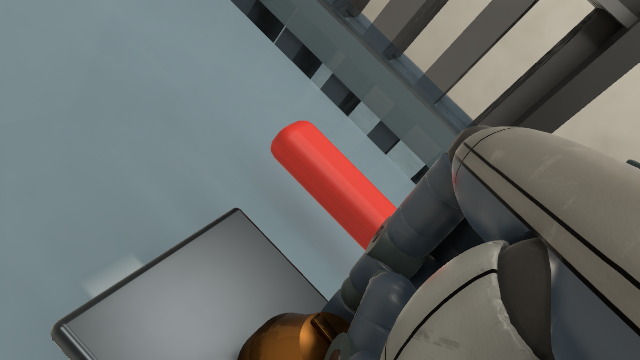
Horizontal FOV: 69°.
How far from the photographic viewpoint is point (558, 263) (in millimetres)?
72

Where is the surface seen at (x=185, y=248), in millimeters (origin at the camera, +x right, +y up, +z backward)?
(-49, -25, -172)

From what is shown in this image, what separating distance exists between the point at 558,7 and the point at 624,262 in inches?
139.08

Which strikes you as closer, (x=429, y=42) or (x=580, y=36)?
(x=580, y=36)

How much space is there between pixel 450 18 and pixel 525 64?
2.015ft

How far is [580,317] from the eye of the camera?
64mm

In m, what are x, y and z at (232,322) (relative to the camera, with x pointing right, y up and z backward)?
(-0.031, -0.050, -0.164)

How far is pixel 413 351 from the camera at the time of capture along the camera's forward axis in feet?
0.278

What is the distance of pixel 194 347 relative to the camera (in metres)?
0.149

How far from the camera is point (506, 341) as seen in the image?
0.244 feet

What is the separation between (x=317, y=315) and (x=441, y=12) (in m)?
3.557

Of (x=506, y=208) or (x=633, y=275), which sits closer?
(x=633, y=275)

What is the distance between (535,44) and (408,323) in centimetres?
353.5

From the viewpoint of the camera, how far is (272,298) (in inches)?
7.15

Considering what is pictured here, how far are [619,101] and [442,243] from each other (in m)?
3.535

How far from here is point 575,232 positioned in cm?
7.2

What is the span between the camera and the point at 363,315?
0.432 feet

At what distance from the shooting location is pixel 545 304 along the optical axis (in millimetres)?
73

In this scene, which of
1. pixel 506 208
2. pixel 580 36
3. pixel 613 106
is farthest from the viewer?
pixel 613 106

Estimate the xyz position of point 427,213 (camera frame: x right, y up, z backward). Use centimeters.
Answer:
(3.2, -1.0, -13.8)

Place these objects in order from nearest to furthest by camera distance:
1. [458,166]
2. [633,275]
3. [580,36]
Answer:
[633,275]
[458,166]
[580,36]

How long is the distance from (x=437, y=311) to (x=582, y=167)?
37 mm
